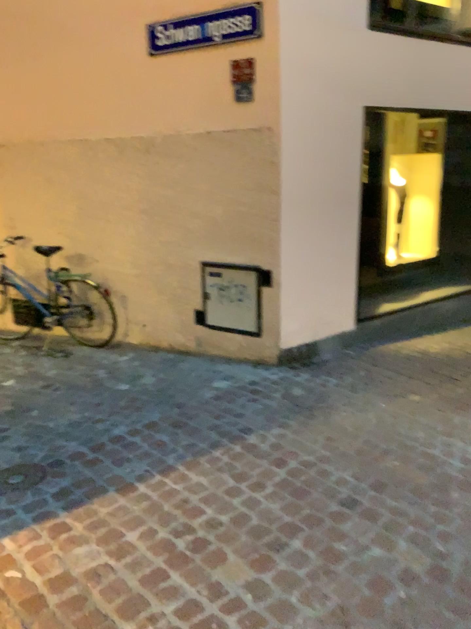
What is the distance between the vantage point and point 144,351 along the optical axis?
178 inches

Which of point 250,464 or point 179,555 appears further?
point 250,464

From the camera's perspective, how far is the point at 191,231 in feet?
13.3

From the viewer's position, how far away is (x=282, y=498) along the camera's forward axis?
7.56ft

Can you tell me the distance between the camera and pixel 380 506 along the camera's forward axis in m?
2.25

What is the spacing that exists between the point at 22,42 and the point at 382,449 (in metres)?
4.39

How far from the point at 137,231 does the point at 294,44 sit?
187cm

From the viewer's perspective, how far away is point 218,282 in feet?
13.3

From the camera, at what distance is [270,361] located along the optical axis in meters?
3.94

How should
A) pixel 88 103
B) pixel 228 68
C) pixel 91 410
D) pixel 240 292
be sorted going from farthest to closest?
pixel 88 103 → pixel 240 292 → pixel 228 68 → pixel 91 410

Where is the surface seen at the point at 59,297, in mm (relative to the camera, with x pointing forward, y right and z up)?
(4754, -1591, 93)

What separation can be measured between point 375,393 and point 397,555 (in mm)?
1578

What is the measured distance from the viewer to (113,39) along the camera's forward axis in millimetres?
4020

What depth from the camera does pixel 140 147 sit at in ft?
13.6

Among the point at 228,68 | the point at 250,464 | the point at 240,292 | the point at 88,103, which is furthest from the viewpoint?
the point at 88,103

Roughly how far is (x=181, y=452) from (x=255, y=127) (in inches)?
86.2

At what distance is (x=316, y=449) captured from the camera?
273 cm

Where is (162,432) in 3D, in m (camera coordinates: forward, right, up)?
(2.94, -0.41, -0.70)

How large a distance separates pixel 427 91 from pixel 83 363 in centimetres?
352

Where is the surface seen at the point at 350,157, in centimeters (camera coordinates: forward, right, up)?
(389, 86, 111)

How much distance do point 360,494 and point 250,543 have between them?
0.60 meters

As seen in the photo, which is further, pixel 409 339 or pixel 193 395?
pixel 409 339

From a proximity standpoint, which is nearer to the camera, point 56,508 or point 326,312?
point 56,508
